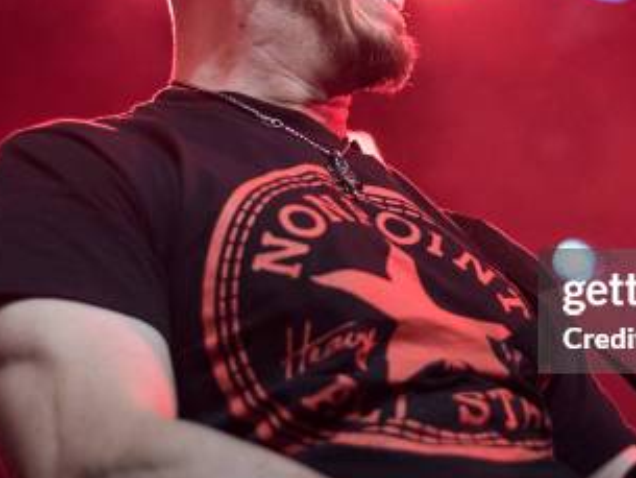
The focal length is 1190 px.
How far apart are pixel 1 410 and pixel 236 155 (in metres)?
0.61

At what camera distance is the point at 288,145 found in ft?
6.90

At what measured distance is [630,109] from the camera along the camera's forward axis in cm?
428

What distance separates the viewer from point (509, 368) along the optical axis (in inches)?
75.3

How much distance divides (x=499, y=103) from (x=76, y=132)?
2705 mm

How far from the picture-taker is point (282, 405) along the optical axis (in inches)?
65.5

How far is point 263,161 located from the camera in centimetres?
200

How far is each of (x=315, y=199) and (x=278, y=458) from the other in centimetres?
62

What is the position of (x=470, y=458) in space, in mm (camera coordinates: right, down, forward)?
(212, 305, 1660)

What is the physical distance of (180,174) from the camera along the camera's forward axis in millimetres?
1872

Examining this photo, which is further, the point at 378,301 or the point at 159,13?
the point at 159,13

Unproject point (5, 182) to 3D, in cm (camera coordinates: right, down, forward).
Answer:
(-45, -8, 175)

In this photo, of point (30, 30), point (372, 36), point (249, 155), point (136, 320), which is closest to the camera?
point (136, 320)

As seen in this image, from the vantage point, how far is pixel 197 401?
171 centimetres

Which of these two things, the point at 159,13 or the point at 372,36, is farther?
the point at 159,13

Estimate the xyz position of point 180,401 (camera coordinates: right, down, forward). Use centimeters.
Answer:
(-19, 23, 173)

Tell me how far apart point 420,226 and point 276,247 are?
0.38 meters

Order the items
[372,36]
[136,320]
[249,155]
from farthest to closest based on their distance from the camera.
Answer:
[372,36] → [249,155] → [136,320]

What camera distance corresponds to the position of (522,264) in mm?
2305

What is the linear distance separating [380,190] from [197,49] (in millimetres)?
578

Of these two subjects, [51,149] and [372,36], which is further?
[372,36]

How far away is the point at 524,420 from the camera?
1838 millimetres

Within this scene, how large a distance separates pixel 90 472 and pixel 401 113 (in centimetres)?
306
